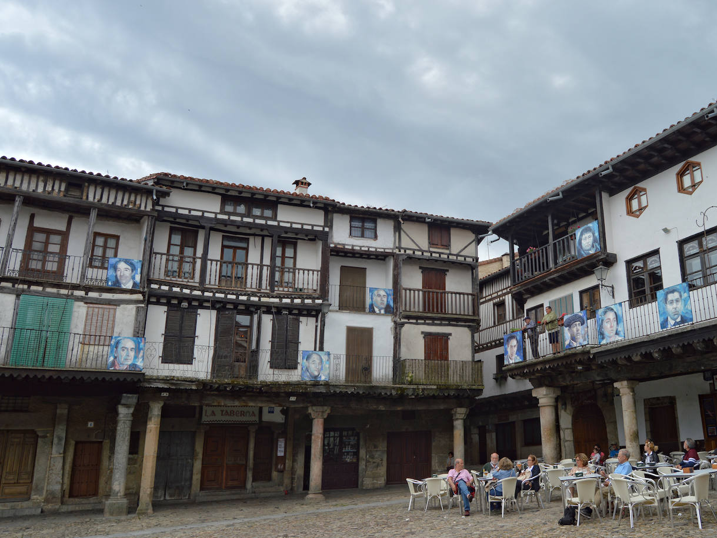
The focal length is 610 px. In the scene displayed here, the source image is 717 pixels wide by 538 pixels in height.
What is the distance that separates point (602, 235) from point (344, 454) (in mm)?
14521

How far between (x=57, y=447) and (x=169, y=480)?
14.0 feet

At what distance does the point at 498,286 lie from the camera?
99.4 feet

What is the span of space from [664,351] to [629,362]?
4.01ft

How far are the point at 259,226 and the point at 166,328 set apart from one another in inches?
206

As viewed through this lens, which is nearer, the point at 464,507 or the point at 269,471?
the point at 464,507

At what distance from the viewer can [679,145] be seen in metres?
16.8

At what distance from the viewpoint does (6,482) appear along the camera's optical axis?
826 inches

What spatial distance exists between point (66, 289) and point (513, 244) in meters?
16.5

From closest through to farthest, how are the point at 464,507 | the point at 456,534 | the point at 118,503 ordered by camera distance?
1. the point at 456,534
2. the point at 464,507
3. the point at 118,503

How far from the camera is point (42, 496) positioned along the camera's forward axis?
21.1 m

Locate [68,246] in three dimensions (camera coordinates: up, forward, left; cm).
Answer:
(82, 2237, 1049)

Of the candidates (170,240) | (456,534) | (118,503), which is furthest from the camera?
(170,240)

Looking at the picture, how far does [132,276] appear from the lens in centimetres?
2183

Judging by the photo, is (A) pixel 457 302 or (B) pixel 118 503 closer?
(B) pixel 118 503

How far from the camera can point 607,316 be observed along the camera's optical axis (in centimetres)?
1733

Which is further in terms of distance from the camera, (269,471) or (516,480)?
(269,471)

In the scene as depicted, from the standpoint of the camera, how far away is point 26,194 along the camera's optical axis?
68.8 feet

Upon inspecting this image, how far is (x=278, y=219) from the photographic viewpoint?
2487cm

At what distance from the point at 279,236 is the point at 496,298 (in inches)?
457

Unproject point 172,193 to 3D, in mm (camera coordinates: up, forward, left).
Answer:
(2877, 23605, 7125)

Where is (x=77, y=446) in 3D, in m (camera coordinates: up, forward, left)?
(-6.40, 22.30, 10.12)

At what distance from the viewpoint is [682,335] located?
15.0 meters
